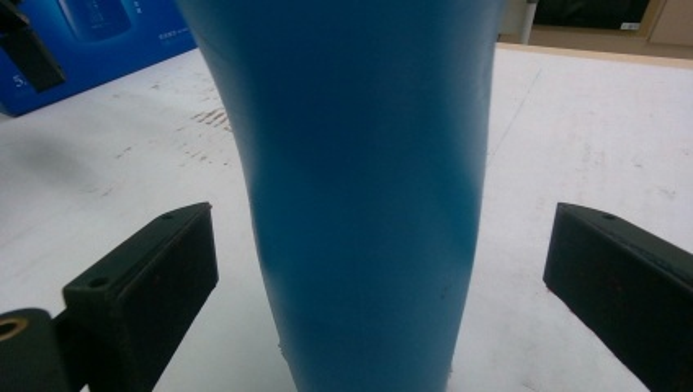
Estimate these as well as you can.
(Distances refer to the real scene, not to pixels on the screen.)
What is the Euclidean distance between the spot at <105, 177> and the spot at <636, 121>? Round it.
Approximately 55 centimetres.

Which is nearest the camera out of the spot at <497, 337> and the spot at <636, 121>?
The spot at <497, 337>.

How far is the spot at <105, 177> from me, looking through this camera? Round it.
Approximately 37 centimetres.

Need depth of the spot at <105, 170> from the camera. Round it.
Approximately 38 centimetres.

